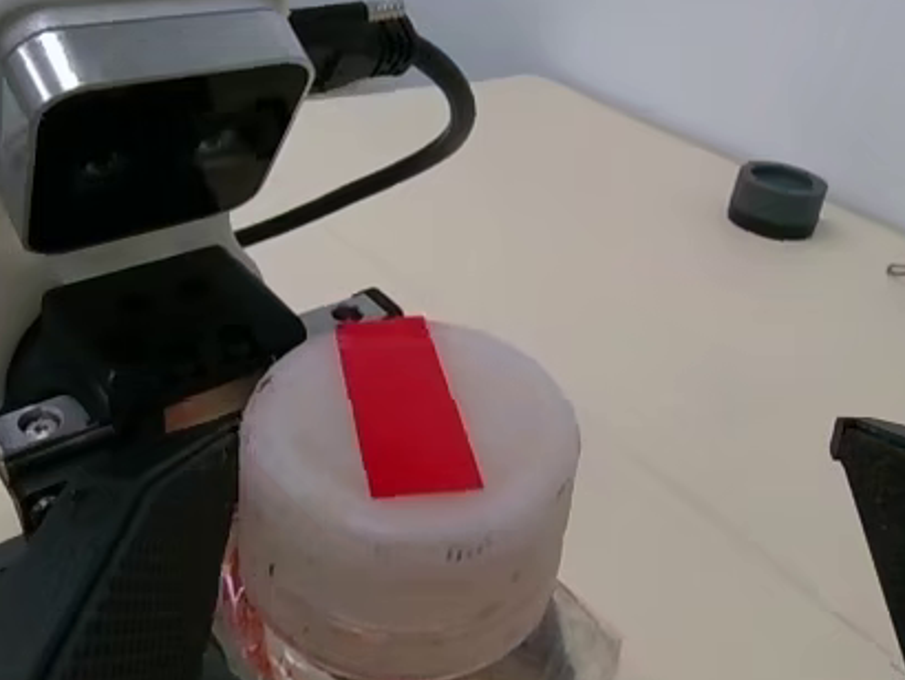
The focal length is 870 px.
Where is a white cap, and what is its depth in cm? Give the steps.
Location: (405, 590)
Opposite edges: (240, 476), (563, 530)
Size in the image = √((563 - 240)² + (530 - 476)²) = 327 px
Actual size ≈ 3.9 cm
Distance from the camera = focal length · actual size / size in the image = 870 · 3.9 / 327 = 10.4 cm
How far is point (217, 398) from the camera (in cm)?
15.1
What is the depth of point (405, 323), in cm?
12.0
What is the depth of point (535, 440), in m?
0.107
